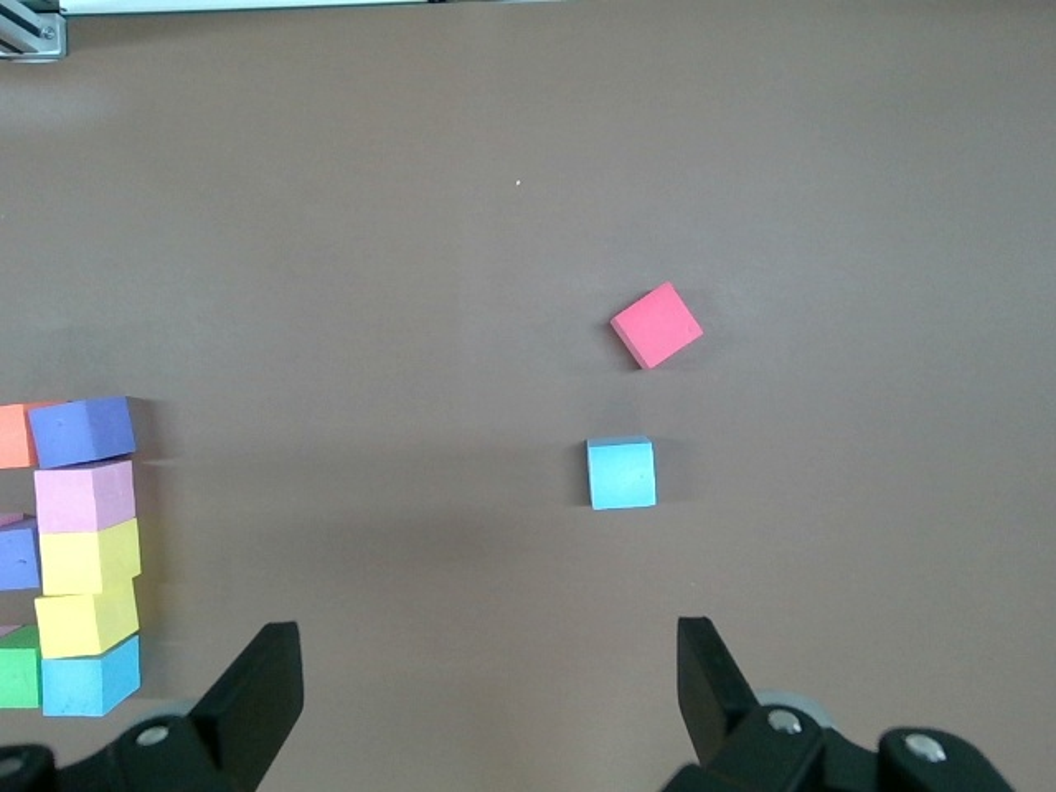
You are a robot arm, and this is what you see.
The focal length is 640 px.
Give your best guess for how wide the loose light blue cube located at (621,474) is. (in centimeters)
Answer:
6.3 cm
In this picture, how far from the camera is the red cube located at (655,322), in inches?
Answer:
Around 23.1 in.
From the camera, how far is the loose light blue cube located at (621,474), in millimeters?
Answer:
Somewhere near 597 mm.
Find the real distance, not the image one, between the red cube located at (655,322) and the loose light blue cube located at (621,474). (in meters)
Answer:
Around 0.144 m, point to point.
